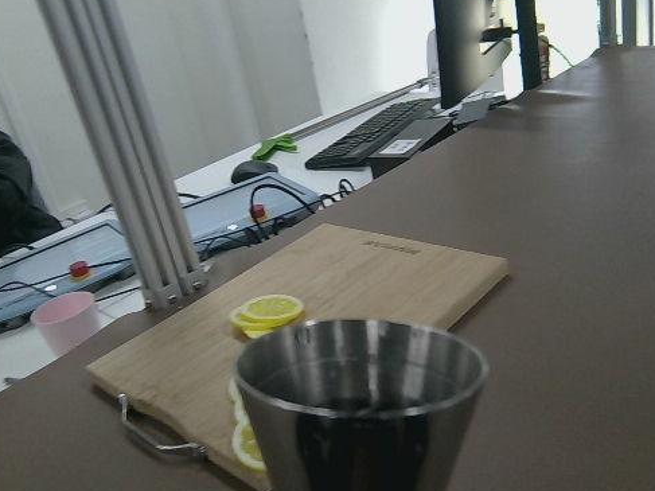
Camera-to-point at x=197, y=408 range (centimeters)? Leave out the unit. -> 47
At what distance from the camera does the point at x=297, y=451 appear (centimeters)? Leave out the unit. -> 11
Estimate the distance between the camera and the point at x=579, y=100. In centimeters, please. Leave out the unit. -> 110
How far does the point at x=100, y=420 lie from the point of view of this shot (centimeters)? Leave out the unit. -> 51
So which is further, the point at x=308, y=381 or the point at x=218, y=241? -> point at x=218, y=241
Can you tell how far the point at x=363, y=416 is from the camera (centimeters)? Leave out the unit. -> 10
